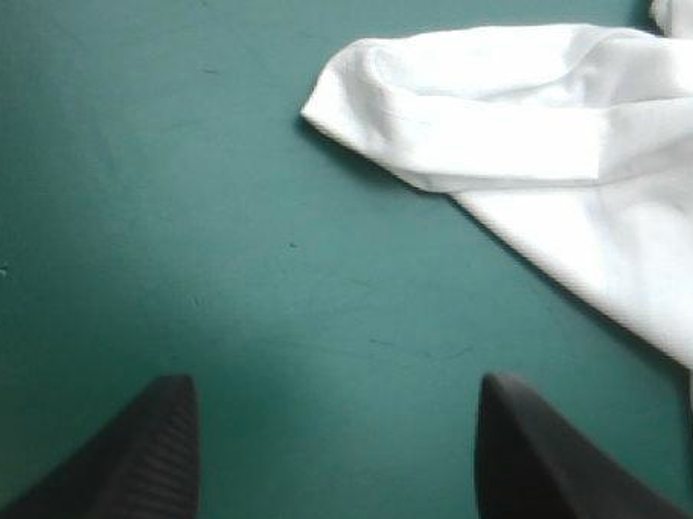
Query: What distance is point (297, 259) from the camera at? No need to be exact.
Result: Seen from the camera, point (297, 259) lies at a depth of 25 cm.
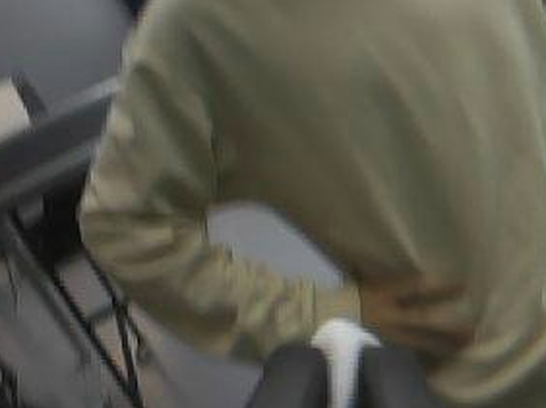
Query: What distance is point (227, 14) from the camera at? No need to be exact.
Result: Seen from the camera, point (227, 14) lies at a depth of 85 cm.
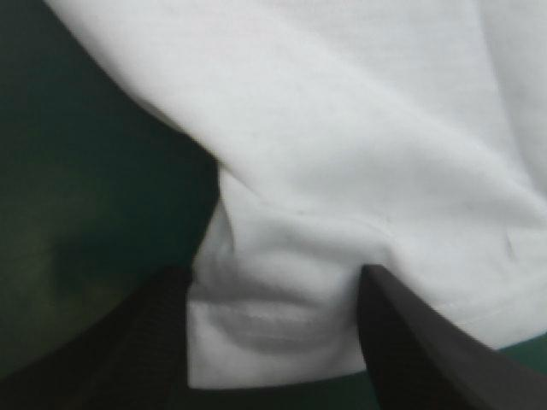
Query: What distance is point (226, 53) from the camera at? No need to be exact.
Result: Seen from the camera, point (226, 53) lies at a depth of 11 cm.
